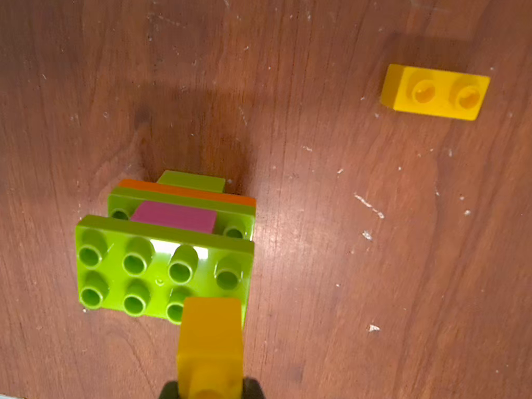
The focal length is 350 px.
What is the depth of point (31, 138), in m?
0.189
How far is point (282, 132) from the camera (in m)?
0.171
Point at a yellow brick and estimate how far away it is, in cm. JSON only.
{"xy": [212, 344], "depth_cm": 8.5}
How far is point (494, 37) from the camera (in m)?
0.147
